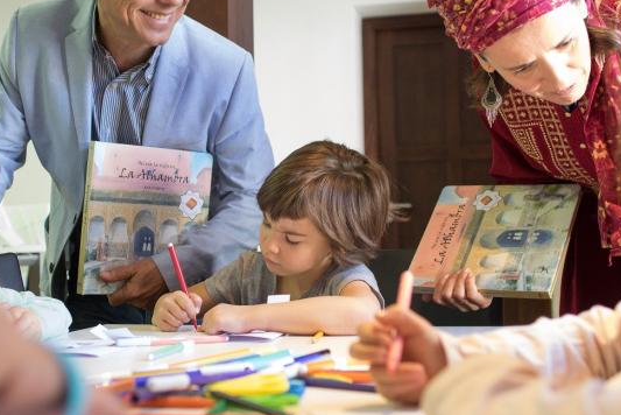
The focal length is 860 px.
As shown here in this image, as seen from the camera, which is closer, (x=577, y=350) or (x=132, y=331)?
(x=577, y=350)

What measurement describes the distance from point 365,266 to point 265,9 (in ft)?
16.4

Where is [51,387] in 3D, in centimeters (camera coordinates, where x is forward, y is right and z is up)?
(37, -11, -8)

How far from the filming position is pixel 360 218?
1.75 m

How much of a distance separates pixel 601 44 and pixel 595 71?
4 cm

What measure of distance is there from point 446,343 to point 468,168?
5.66 metres

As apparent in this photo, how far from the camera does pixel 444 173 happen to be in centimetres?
637

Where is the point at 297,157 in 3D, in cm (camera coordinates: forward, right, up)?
(178, -3, 10)

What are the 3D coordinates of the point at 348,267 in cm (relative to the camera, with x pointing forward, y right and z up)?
(169, 7, -12)

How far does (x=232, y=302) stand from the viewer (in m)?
1.78

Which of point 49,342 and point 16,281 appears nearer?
point 49,342

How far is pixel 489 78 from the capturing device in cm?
155

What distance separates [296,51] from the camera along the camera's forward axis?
253 inches

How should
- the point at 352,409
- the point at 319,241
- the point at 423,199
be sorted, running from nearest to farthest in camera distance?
the point at 352,409 → the point at 319,241 → the point at 423,199

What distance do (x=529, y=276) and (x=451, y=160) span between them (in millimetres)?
5032

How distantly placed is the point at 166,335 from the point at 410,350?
2.44 ft

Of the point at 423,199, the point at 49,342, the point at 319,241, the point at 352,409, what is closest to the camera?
the point at 352,409

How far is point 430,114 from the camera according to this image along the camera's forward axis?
21.0ft

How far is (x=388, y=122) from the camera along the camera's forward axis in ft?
21.0

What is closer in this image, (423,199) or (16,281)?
(16,281)

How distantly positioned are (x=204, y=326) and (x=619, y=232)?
0.70m

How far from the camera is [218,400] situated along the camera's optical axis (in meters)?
0.77

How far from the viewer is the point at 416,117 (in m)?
6.40
